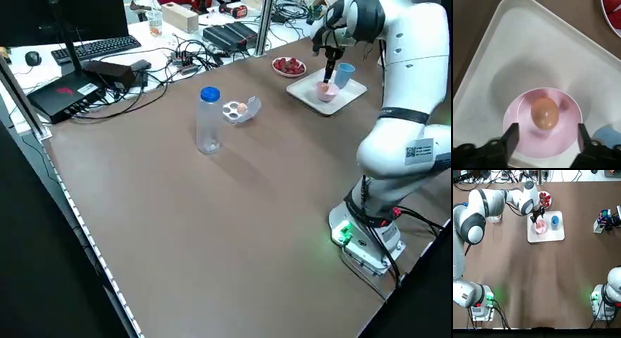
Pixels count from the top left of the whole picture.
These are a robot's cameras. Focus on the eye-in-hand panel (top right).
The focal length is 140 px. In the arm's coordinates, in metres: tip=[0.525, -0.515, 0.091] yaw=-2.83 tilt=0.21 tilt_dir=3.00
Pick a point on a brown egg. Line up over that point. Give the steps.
Brown egg: at (545, 112)
Spot straight below the gripper: (545, 115)
Gap right in the image: about 0.000 m
Gap up in the image: about 0.003 m
Image right, in the arm's axes = (cos(yaw), sin(yaw)) = (cos(-2.83), sin(-2.83)) = (-0.952, -0.307)
Image up, in the arm's axes = (-sin(yaw), cos(yaw)) = (0.307, -0.952)
Move = gap right * image right + gap up * image up = 0.000 * (-0.952, -0.307) + 0.003 * (0.307, -0.952) = (0.001, -0.003) m
Goal = tip + move = (0.525, -0.515) + (0.001, -0.003) = (0.526, -0.518) m
Distance to move = sqrt(0.001^2 + (-0.003)^2) = 0.003 m
Lined up already (within 0.02 m)? 0.003 < 0.02, so yes
